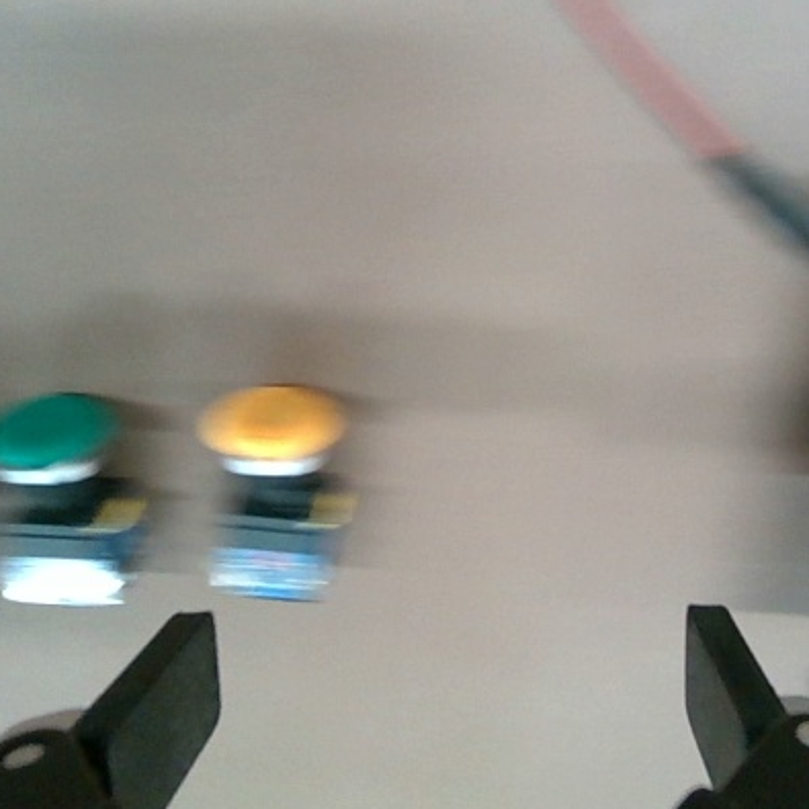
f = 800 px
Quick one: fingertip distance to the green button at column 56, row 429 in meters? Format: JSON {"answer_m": 0.190}
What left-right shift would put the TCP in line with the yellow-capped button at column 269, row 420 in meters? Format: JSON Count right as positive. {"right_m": -0.072}
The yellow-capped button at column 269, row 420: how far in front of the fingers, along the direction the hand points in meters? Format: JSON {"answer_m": 0.112}
